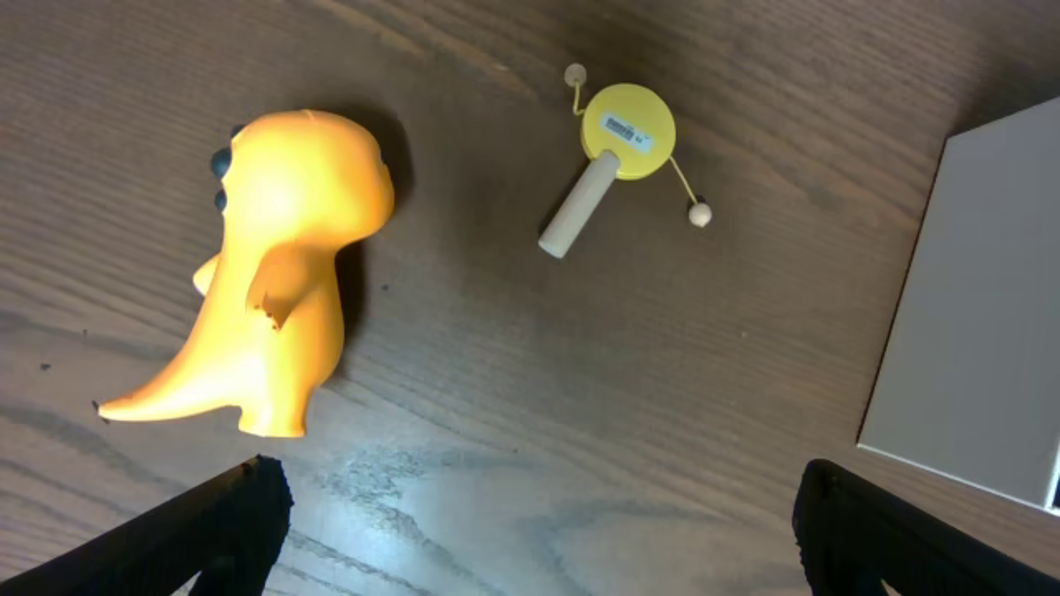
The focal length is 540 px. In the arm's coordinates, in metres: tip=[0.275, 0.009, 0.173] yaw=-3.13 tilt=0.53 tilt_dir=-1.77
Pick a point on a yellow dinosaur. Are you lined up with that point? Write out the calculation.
Yellow dinosaur: at (307, 196)
Spot straight below the gripper: (488, 383)
Gap right in the image ≈ -0.076 m
Gap up in the image ≈ 0.081 m
Image right, in the arm's axes = (cos(yaw), sin(yaw)) = (cos(-3.13), sin(-3.13)) = (-1.000, -0.012)
Image up, in the arm's axes = (-sin(yaw), cos(yaw)) = (0.012, -1.000)
Move = gap right × image right + gap up × image up = -0.076 × (-1.000, -0.012) + 0.081 × (0.012, -1.000) = (0.077, -0.080) m
New position = tip + move = (0.275, 0.009) + (0.077, -0.080) = (0.352, -0.071) m
Length of the move = √(0.077² + (-0.080)²) = 0.111 m
Lined up (within 0.02 m)? 0.111 ≥ 0.02, so no
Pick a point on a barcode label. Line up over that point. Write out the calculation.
Barcode label: at (613, 123)
Spot straight below the gripper: (488, 383)
Gap right in the image ≈ 0.061 m
Gap up in the image ≈ 0.135 m
Image right, in the arm's axes = (cos(yaw), sin(yaw)) = (cos(-3.13), sin(-3.13)) = (-1.000, -0.012)
Image up, in the arm's axes = (-sin(yaw), cos(yaw)) = (0.012, -1.000)
Move = gap right × image right + gap up × image up = 0.061 × (-1.000, -0.012) + 0.135 × (0.012, -1.000) = (-0.059, -0.136) m
New position = tip + move = (0.275, 0.009) + (-0.059, -0.136) = (0.216, -0.127) m
Length of the move = √((-0.059)² + (-0.136)²) = 0.148 m
Lined up to begin with (within 0.02 m)? 0.148 ≥ 0.02, so no
